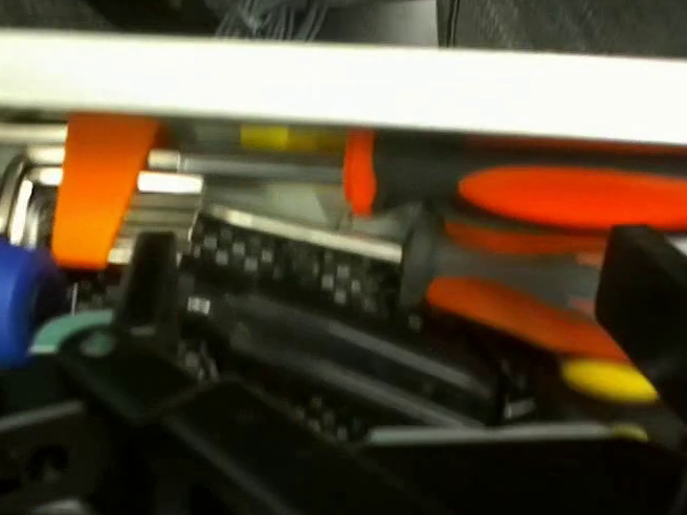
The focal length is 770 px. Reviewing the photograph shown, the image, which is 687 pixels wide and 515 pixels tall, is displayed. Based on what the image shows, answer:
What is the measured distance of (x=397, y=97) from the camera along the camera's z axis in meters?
0.231

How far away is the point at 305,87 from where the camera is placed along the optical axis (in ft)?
0.771

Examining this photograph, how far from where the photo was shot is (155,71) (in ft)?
0.792

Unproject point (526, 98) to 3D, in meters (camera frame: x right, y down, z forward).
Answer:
(0.052, -0.046, 0.226)

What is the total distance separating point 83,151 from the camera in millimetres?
258

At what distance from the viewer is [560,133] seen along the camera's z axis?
228 millimetres

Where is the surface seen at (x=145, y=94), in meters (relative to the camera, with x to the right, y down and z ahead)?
(-0.064, -0.053, 0.243)

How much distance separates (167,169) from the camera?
0.885ft

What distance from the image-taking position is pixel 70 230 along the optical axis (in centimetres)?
25.8

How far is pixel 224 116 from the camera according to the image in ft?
0.798

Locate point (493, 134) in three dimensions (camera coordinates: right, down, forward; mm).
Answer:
(44, -37, 233)

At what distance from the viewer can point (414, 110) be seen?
0.759 feet
